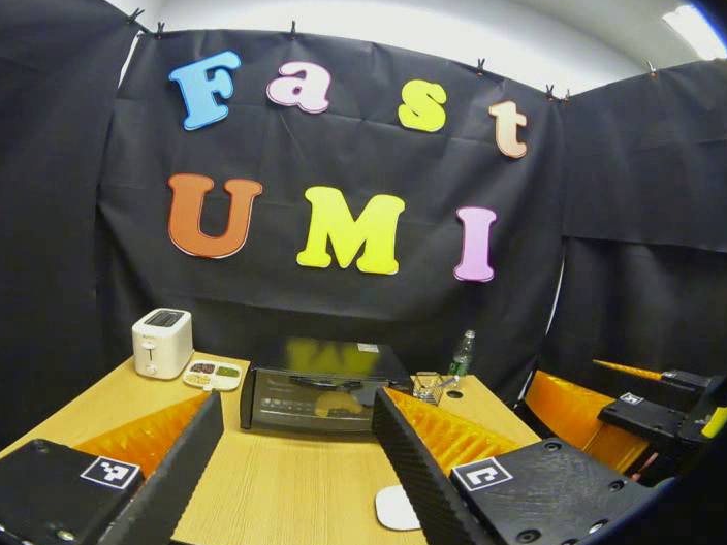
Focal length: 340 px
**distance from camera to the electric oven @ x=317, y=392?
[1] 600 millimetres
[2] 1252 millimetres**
1

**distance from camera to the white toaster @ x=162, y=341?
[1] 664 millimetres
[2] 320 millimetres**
1

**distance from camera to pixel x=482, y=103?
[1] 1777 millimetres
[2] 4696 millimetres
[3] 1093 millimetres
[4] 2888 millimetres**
3

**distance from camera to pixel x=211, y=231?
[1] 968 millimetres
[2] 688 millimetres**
1

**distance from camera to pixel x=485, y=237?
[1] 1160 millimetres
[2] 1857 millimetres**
1

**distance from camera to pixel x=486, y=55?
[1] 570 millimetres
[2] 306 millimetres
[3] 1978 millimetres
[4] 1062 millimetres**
4

